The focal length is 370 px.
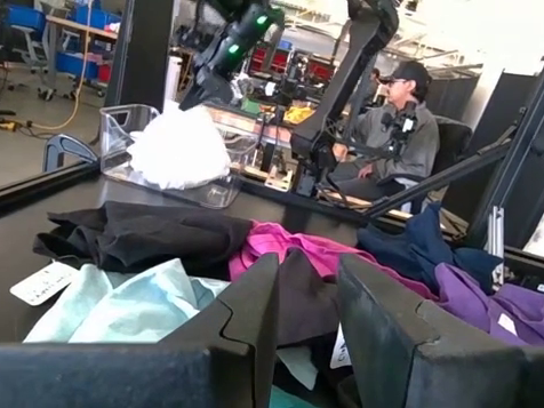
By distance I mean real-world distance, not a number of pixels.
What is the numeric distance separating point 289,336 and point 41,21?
16.336 feet

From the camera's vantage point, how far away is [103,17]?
4024 mm

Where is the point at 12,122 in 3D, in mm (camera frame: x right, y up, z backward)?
(-2372, 740, -3395)

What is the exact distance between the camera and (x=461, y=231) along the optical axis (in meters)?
0.84

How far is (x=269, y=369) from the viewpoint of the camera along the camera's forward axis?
80mm

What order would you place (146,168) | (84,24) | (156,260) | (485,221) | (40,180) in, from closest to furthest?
(156,260)
(40,180)
(146,168)
(485,221)
(84,24)

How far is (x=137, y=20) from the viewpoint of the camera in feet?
10.44

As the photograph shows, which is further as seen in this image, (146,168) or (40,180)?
(146,168)

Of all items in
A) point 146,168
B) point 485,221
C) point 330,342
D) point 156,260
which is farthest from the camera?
point 485,221

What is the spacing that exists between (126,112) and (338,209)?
44.6 cm

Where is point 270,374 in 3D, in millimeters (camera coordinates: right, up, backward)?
(0, -37, -81)

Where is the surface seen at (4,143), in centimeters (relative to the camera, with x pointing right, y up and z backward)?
(-218.9, 49.4, -303.8)

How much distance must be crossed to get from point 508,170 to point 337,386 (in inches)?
25.58

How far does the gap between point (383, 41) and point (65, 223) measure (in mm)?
614

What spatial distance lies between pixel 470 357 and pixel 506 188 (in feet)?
2.71

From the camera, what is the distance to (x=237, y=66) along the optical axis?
0.57 m

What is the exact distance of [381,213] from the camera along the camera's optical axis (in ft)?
2.60

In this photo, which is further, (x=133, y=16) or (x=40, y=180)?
(x=133, y=16)

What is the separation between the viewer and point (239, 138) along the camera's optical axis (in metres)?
0.68

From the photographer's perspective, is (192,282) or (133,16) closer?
(192,282)

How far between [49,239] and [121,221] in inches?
3.23

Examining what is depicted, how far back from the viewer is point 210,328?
0.06m

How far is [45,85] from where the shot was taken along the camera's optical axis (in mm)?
4370
